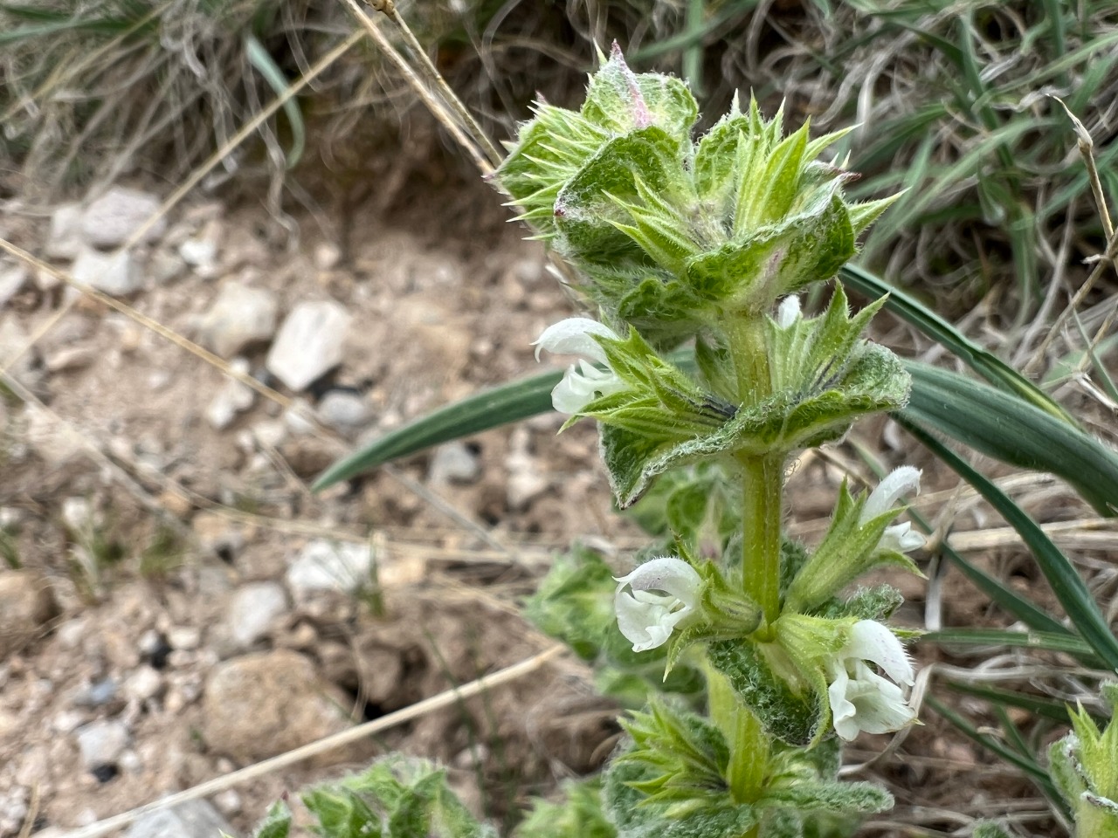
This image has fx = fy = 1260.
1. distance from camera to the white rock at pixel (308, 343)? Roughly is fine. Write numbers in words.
Three hundred sixty-two millimetres.
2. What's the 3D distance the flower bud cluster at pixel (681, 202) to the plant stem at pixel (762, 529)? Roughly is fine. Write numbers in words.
Forty-nine millimetres.
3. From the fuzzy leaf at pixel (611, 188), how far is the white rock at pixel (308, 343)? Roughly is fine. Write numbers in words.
Two hundred millimetres.
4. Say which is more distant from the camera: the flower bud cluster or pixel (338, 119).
Pixel (338, 119).
